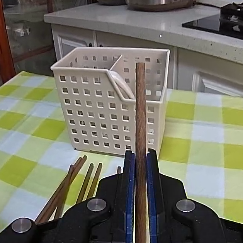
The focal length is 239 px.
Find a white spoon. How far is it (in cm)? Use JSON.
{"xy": [119, 81], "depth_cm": 29.1}
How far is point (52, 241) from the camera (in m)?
0.062
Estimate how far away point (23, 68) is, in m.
1.263
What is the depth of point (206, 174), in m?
0.323
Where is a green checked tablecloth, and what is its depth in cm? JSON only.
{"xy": [235, 155], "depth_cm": 35.1}
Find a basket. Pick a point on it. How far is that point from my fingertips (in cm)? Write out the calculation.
Where the fingertips would meet: pixel (141, 167), depth ≈ 12.9 cm
Basket: pixel (111, 104), depth ≈ 31.2 cm
Forward = object depth − fingertip depth = 31.2 − 12.9 = 18.3 cm
Right of the fingertips ≈ -3.8 cm
Down from the fingertips ≈ -3.2 cm
Straight-line distance = √(forward² + right² + down²) = √(18.3² + (-3.8)² + (-3.2)²) = 19.0 cm
